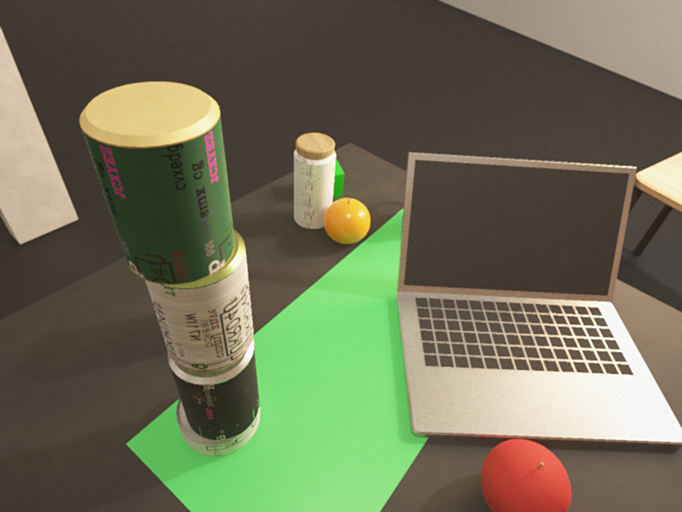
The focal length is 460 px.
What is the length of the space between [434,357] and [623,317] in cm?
30.8

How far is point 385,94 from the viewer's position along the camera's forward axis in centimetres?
265.9

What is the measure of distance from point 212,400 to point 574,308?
511 mm

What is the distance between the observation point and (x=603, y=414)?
0.532 metres

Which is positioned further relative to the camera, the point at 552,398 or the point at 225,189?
the point at 552,398

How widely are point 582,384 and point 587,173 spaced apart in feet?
0.918

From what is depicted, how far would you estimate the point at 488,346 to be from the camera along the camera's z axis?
0.591 meters

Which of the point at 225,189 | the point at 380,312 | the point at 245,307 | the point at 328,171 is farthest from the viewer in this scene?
the point at 328,171

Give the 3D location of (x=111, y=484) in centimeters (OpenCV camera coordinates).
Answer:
(-22.6, 22.4, 45.2)

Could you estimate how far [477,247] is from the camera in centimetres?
64.3

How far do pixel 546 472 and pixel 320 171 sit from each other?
46.5 cm

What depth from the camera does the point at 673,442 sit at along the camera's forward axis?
51.4 cm

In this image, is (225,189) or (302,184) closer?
(225,189)

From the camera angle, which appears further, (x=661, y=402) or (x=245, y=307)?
(x=661, y=402)

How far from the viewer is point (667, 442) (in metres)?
0.513

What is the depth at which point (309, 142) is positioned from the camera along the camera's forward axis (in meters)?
0.674

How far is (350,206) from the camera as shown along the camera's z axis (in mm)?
699

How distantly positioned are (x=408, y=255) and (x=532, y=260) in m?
0.176

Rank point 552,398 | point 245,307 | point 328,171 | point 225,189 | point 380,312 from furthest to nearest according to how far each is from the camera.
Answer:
point 328,171 > point 380,312 > point 552,398 > point 245,307 > point 225,189

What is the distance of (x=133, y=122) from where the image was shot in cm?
24.2

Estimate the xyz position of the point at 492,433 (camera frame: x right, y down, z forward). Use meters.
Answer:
(0.166, 0.194, 0.506)

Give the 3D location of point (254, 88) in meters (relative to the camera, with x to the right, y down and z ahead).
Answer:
(-0.488, -0.944, 2.594)

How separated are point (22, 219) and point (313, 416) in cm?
146.7
